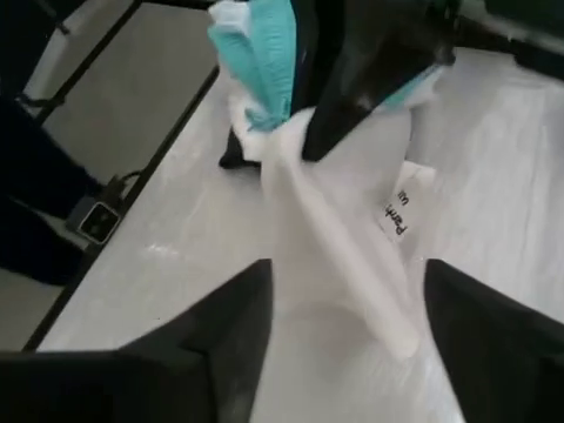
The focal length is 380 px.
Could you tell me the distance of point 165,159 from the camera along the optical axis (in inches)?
21.42

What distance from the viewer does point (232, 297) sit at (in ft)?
0.260

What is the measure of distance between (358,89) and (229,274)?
0.322m

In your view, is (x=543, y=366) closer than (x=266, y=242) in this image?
Yes

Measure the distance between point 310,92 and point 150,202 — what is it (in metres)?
0.254

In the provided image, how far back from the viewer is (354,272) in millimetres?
183

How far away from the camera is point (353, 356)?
37.1cm

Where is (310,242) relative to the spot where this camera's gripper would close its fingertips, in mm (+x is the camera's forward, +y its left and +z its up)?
(86, 4, 3)

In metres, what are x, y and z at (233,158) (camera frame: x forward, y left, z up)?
(0.485, 0.060, 0.067)

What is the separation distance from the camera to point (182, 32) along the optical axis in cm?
201.4

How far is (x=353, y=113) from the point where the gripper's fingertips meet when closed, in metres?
0.085

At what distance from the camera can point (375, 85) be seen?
0.161m

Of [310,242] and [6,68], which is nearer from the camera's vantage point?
[310,242]

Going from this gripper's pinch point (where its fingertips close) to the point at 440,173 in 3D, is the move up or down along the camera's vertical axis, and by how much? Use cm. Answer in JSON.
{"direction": "up", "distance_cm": 6.4}

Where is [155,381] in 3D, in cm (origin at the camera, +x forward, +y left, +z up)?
(4.5, 1.4, -2.0)

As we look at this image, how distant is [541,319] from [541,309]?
354 millimetres

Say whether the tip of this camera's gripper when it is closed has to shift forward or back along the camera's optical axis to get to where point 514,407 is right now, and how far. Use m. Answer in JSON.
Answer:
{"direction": "back", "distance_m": 0.045}

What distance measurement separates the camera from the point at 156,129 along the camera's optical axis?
173.0cm

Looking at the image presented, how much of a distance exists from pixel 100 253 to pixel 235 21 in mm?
328

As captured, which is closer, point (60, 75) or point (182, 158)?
point (182, 158)

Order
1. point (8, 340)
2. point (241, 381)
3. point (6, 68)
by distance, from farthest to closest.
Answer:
point (6, 68), point (8, 340), point (241, 381)

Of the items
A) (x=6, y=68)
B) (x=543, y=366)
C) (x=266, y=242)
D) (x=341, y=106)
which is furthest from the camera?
(x=6, y=68)

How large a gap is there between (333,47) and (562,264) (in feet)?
1.141

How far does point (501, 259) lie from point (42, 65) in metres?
2.504

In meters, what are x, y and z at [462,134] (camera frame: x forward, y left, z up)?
(0.453, -0.223, 0.095)

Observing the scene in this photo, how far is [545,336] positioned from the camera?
0.060 metres

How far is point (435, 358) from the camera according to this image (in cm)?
35.2
